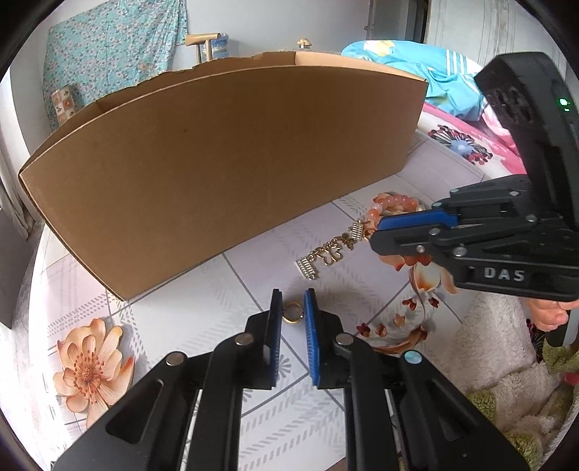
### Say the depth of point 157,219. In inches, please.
3.9 in

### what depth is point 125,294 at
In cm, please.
11.7 cm

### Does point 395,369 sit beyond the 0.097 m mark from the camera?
No

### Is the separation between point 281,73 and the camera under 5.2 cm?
No

